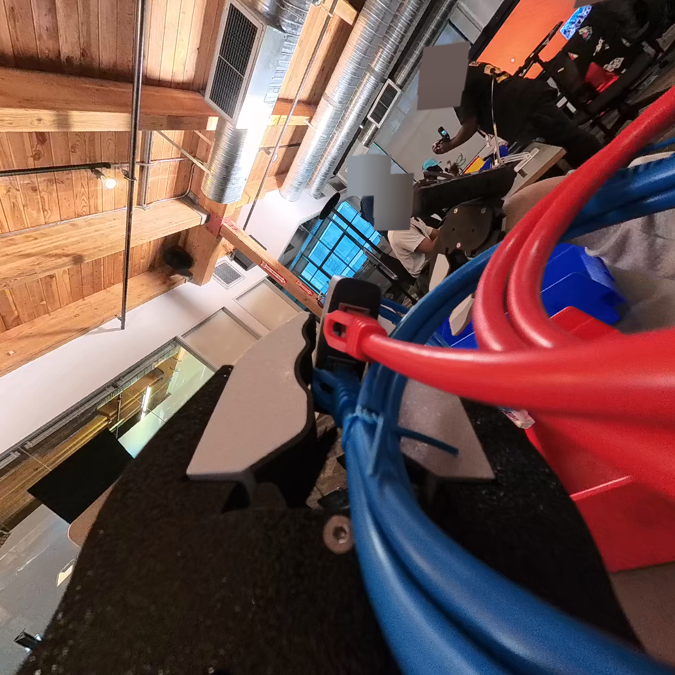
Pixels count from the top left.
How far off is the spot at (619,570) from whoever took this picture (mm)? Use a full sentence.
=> In this image, the depth of the spot at (619,570) is roughly 223 millimetres.
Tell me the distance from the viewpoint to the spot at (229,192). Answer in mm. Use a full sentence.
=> The depth of the spot at (229,192) is 2961 millimetres.
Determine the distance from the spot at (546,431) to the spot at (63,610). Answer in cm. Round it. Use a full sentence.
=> Going straight from the spot at (546,431) to the spot at (63,610) covers 44 centimetres.
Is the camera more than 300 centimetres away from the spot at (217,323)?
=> yes
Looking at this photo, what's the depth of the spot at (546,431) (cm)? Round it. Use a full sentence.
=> The distance between the lens and the spot at (546,431) is 35 centimetres.
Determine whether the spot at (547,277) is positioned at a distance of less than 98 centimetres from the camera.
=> yes
